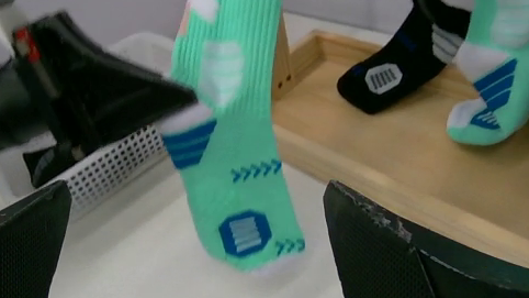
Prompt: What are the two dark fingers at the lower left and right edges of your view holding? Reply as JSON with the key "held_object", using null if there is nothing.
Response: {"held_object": null}

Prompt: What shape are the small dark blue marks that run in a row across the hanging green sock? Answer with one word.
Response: Chevrons

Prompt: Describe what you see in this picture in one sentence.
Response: A green sock with blue and white markings hangs in front of your open gripper, with a black sock and another green sock over a wooden tray on the right and a white basket on the left.

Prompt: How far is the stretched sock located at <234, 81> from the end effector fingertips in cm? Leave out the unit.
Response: 20.1

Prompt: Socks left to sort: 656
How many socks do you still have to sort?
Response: 656 socks

